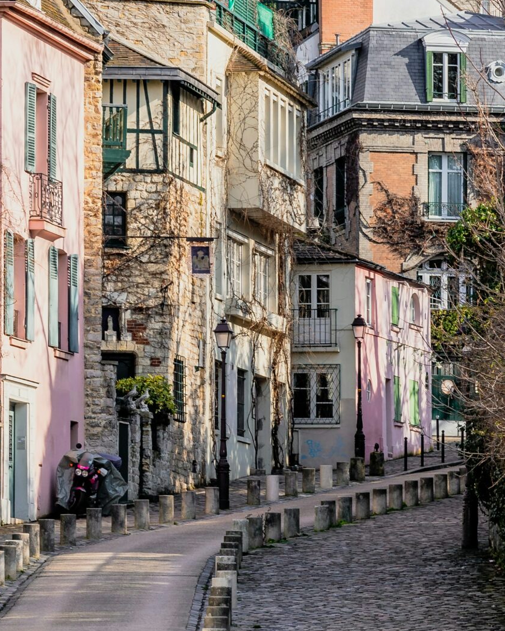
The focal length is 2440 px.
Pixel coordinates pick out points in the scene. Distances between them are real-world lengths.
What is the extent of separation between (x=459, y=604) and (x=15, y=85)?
15149 millimetres

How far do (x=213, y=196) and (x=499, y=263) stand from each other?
25.1m

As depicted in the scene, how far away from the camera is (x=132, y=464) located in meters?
49.6

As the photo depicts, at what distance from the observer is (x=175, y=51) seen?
179 feet

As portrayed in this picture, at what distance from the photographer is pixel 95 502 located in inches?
1737

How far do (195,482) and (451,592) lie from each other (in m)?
20.8

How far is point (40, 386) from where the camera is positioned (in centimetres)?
4401

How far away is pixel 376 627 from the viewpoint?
1165 inches

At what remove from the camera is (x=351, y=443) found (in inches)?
2640

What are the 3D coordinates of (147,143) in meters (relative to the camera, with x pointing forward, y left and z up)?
(51.39, 2.21, 3.64)

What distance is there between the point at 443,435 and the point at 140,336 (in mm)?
22439

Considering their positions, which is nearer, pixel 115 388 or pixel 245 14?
pixel 115 388

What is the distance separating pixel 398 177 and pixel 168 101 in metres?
25.6

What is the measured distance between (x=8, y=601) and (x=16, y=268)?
13.0 m

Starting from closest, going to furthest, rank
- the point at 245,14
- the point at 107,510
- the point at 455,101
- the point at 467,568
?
the point at 467,568, the point at 107,510, the point at 245,14, the point at 455,101

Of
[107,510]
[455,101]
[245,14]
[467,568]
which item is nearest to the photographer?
[467,568]

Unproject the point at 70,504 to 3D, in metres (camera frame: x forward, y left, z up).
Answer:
(43.75, 3.26, -3.38)

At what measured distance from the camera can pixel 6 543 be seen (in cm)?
3423

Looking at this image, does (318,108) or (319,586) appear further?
(318,108)

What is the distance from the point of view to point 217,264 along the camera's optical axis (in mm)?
55889

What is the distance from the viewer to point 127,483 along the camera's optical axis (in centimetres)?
4710

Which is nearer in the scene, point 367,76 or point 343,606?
point 343,606

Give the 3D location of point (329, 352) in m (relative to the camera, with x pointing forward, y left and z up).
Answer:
(66.96, -2.09, -1.01)
